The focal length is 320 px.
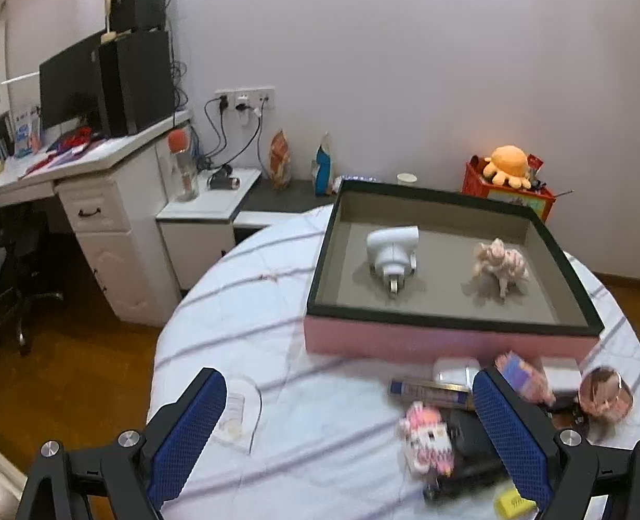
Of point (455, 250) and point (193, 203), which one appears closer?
point (455, 250)

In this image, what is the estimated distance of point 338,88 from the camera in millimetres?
1064

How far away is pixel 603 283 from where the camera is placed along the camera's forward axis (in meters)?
1.36

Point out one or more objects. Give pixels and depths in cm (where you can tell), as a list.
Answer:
- yellow highlighter (514, 504): 14.1 cm
- pink box (438, 342): 23.9 cm
- pink pixel-block toy (427, 438): 18.3 cm
- round mirror (606, 392)
- small clear packet (237, 415)
- white plug adapter (392, 254): 31.6 cm

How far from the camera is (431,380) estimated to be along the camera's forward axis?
0.24 meters

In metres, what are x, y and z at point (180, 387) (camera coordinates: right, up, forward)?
(-0.120, -0.105, 0.237)

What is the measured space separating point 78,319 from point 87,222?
640 mm

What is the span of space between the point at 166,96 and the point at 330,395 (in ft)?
4.00

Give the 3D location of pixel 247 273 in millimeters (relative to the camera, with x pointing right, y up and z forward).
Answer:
(-81, -15, 352)

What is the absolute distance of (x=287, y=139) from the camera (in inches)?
47.60

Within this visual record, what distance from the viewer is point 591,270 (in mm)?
1341

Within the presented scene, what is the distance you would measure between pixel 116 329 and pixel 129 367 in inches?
9.39

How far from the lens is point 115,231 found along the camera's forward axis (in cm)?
89.7

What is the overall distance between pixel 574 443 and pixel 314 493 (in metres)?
0.18

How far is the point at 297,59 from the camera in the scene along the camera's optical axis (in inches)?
39.87

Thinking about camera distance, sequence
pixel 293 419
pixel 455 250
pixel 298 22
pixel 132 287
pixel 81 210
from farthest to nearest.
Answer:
pixel 132 287, pixel 298 22, pixel 81 210, pixel 455 250, pixel 293 419

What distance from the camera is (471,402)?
193mm

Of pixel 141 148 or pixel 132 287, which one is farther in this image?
pixel 132 287
